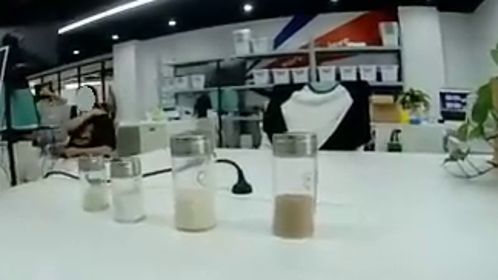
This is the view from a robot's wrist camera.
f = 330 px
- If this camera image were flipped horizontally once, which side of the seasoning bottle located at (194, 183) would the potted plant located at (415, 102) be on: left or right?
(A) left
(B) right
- A
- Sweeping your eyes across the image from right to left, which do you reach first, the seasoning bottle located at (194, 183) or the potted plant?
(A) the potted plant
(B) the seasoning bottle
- A
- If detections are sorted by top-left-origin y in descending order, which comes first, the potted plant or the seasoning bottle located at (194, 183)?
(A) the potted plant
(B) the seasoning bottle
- B
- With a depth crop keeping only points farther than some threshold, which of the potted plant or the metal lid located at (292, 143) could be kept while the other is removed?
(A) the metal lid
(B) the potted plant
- B
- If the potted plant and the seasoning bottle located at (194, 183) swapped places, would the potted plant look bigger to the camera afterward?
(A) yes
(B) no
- A
